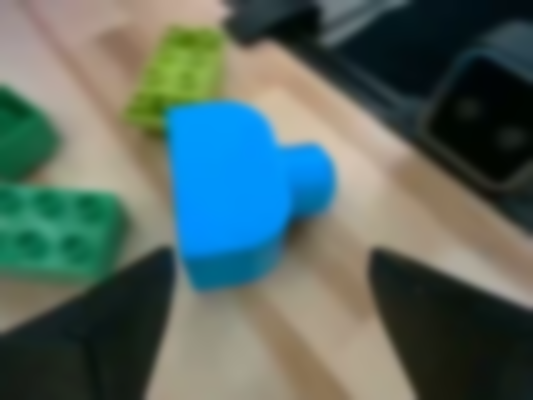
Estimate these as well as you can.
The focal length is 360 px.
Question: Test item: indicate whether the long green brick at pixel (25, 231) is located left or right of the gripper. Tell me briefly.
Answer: My answer: left.

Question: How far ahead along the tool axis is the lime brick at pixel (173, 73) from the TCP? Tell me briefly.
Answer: 8cm in the pointing direction.

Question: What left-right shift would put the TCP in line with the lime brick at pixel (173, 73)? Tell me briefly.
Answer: 4cm to the left, approximately.

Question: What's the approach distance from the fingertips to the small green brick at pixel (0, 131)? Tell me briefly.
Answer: 5cm in the pointing direction.

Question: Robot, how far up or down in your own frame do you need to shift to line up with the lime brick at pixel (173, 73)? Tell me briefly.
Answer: 6cm up in the tool frame.

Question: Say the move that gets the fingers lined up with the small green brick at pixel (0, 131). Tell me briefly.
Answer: Roughly 11cm to the left and 3cm up.

